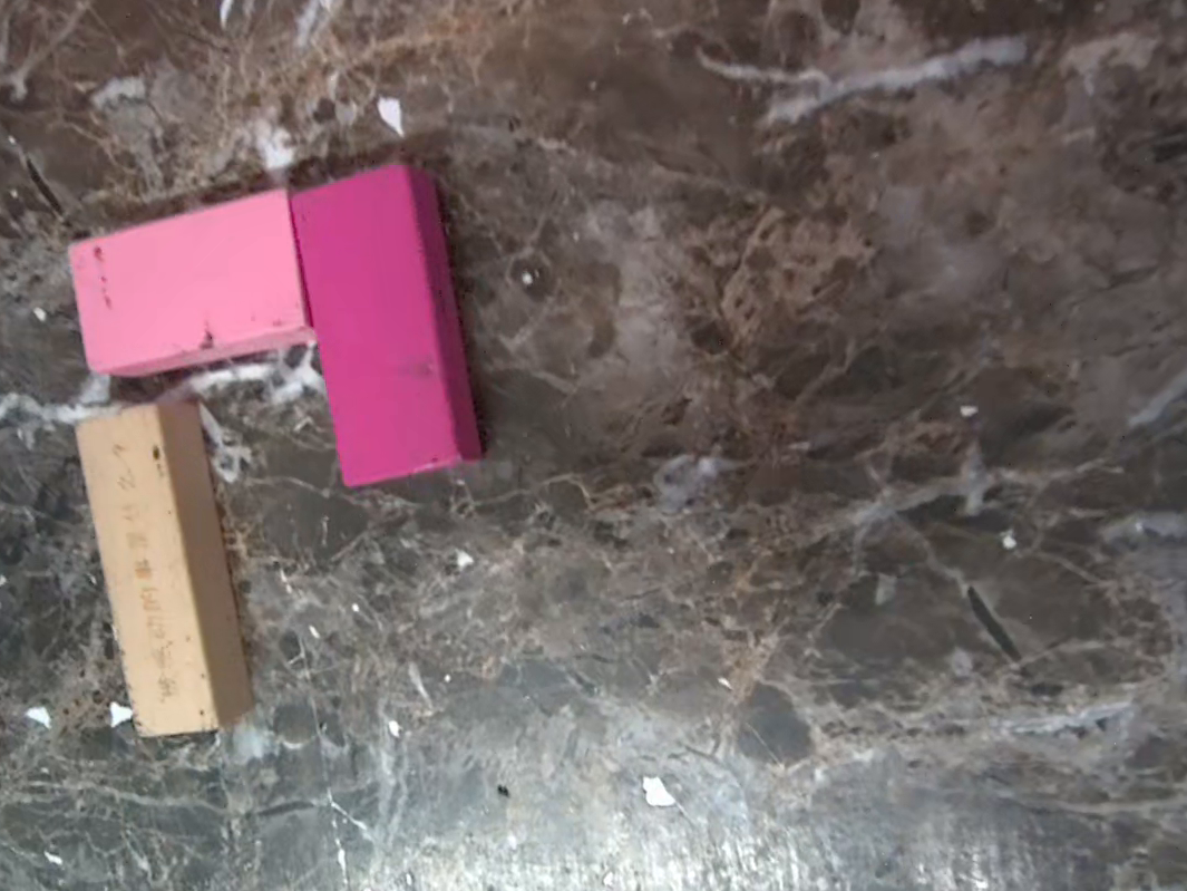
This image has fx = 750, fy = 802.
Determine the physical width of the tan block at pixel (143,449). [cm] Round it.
3 cm
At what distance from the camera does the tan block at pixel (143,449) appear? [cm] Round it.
18 cm
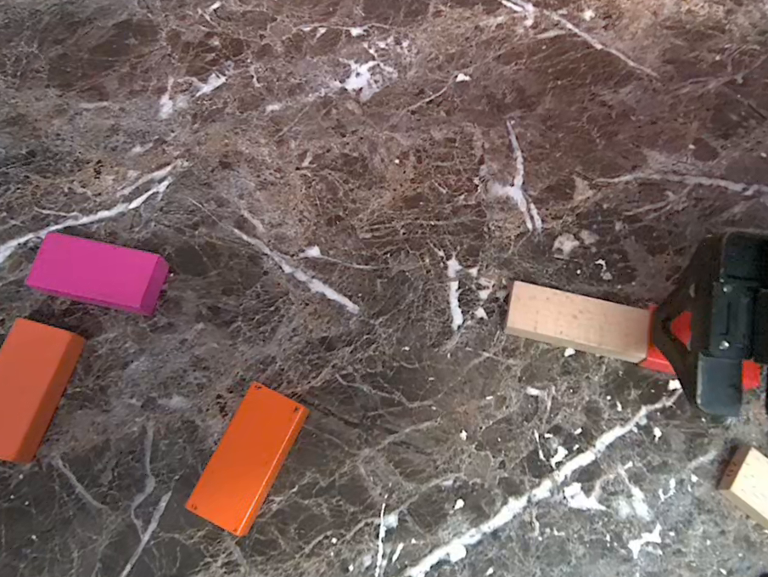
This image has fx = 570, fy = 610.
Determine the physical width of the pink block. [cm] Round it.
3 cm
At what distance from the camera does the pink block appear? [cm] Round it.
29 cm
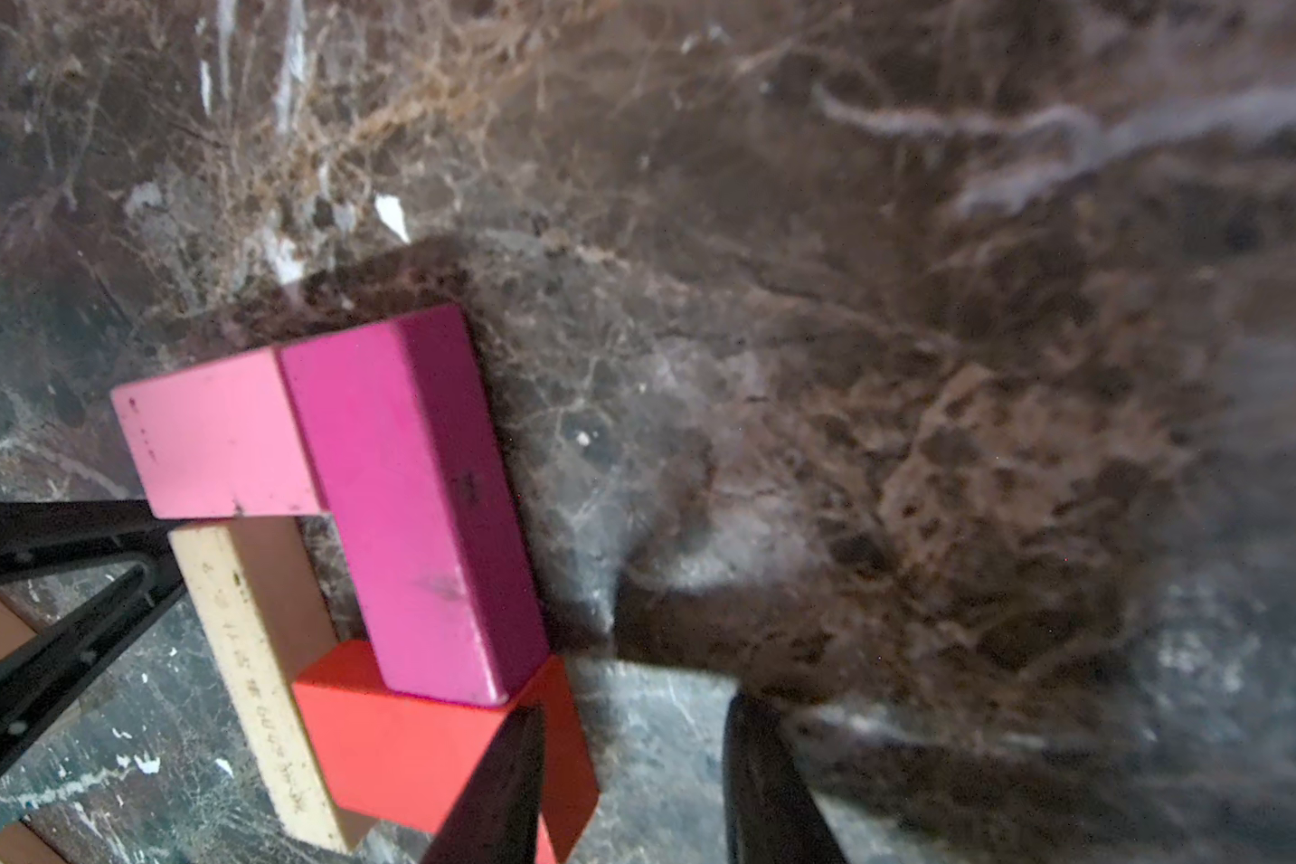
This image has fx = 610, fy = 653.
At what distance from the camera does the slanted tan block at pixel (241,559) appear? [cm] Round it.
13 cm
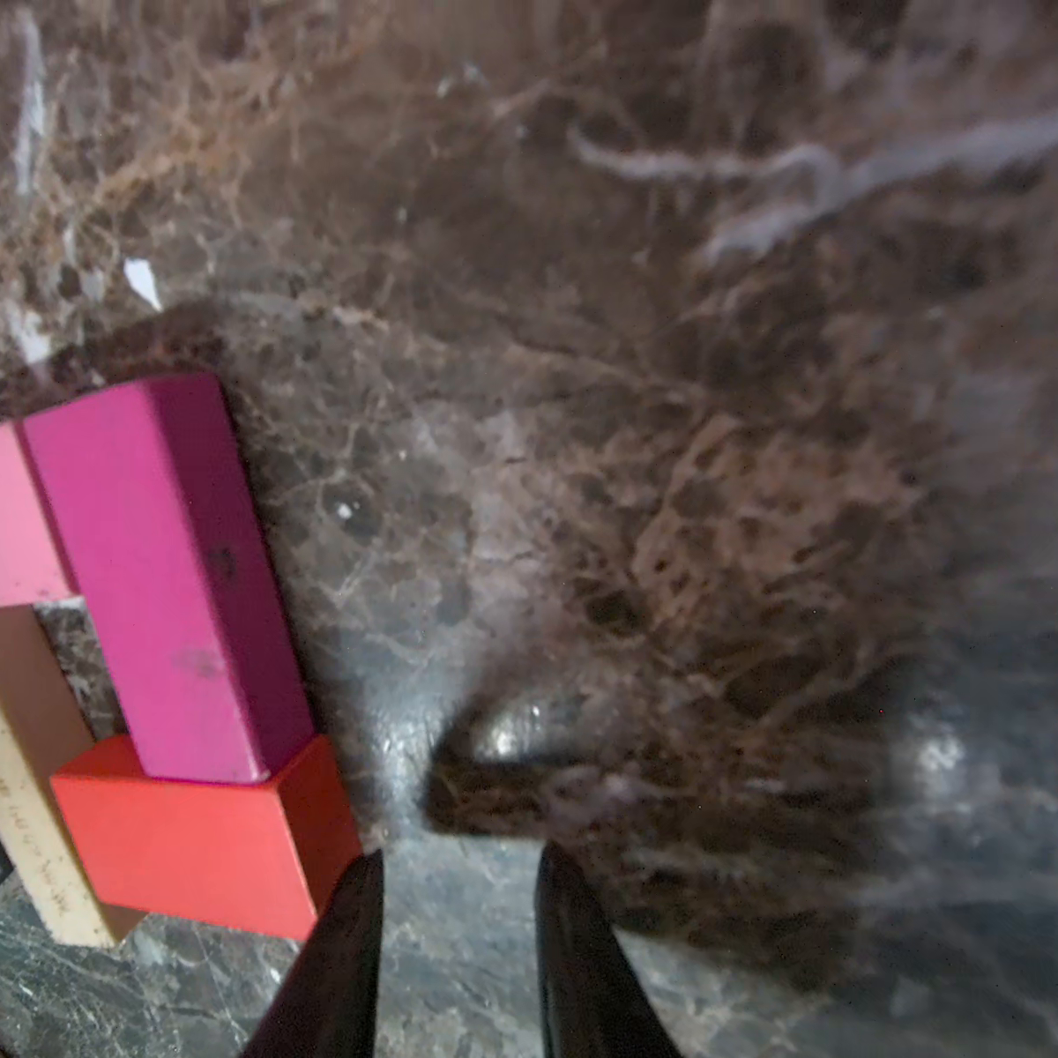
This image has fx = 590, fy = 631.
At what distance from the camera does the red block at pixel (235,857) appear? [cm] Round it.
10 cm
